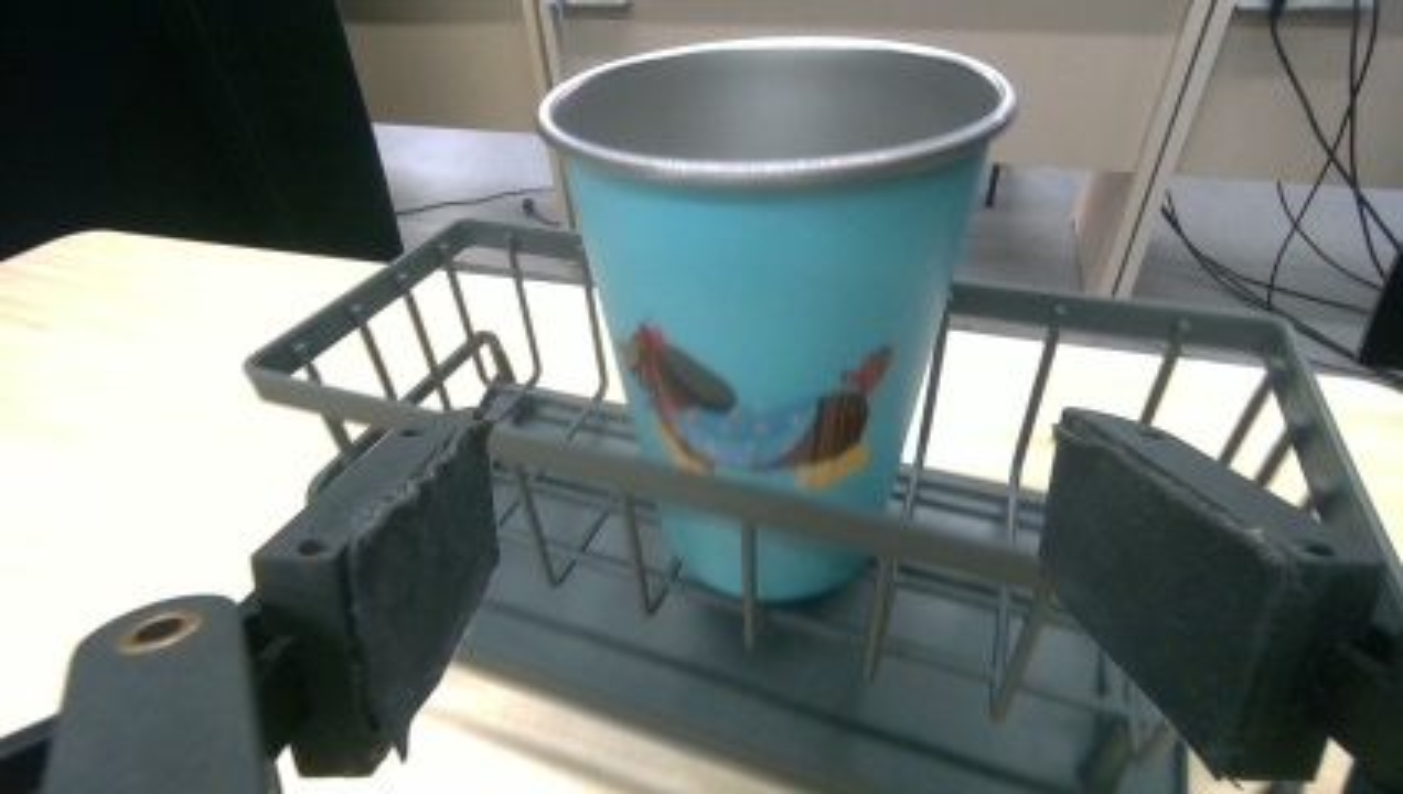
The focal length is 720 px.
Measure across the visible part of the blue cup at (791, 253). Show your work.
Physical size ~ 7.0 cm
Edges: (572, 201), (945, 291)
Apparent size = sqrt((945 - 572)**2 + (291 - 201)**2) = 384 px
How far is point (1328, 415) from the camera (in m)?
0.135
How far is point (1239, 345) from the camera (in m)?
0.167
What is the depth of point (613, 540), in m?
0.224
